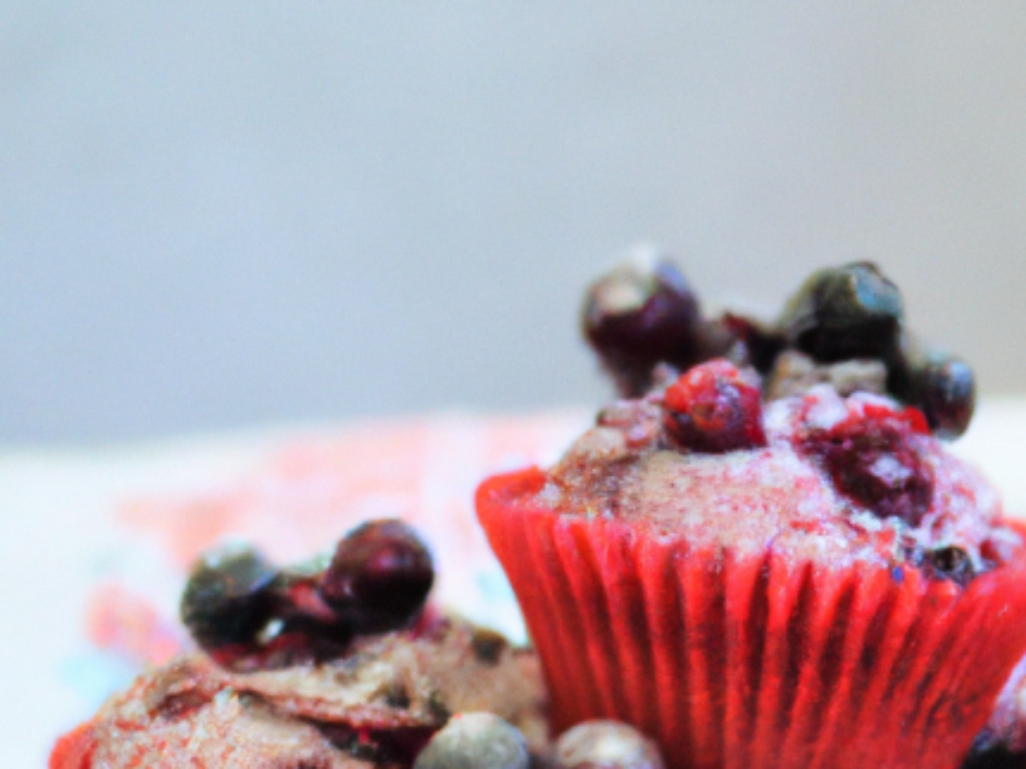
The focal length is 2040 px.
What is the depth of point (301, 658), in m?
0.235
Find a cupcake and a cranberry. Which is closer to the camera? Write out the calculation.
Cupcake: at (777, 546), depth: about 21.6 cm
Cranberry: at (641, 320), depth: about 23.8 cm
Depths: 21.6 < 23.8
Answer: cupcake
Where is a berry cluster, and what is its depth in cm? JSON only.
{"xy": [810, 324], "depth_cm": 23.1}
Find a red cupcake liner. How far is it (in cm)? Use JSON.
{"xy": [767, 651], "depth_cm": 22.3}
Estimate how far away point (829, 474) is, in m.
0.222
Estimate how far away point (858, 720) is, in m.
0.228
